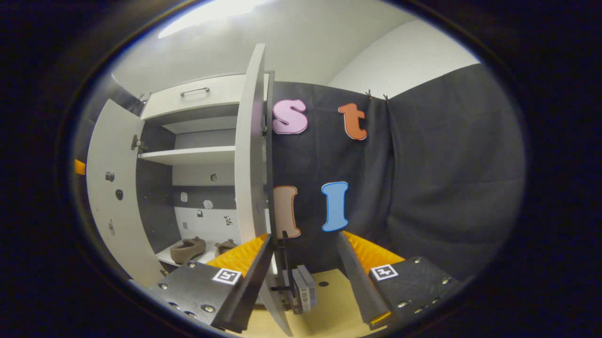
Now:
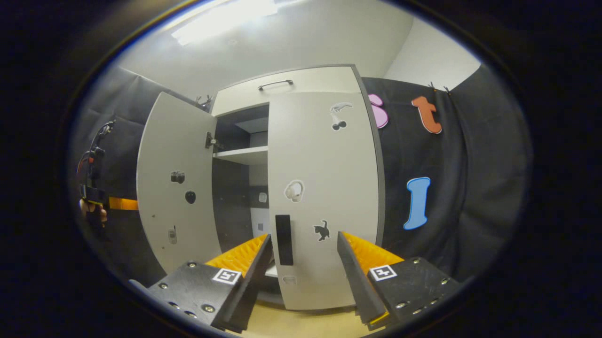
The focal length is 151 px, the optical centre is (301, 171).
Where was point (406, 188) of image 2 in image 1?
[320, 192]
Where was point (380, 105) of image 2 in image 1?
[302, 110]
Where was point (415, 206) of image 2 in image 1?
[333, 209]
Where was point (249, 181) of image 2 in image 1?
[173, 181]
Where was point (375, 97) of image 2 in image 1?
[299, 103]
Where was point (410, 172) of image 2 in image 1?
[326, 176]
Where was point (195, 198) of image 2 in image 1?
[123, 196]
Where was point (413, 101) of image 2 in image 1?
[340, 107]
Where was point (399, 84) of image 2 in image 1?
[332, 91]
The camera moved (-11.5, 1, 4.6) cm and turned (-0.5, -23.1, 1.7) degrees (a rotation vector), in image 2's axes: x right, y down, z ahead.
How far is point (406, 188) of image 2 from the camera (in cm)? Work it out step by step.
In image 1: (320, 192)
Lens distortion: too large to triangulate
Estimated depth ≈ 57.9 cm
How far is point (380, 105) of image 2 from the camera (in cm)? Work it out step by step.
In image 1: (302, 110)
Lens distortion: too large to triangulate
Estimated depth ≈ 62.3 cm
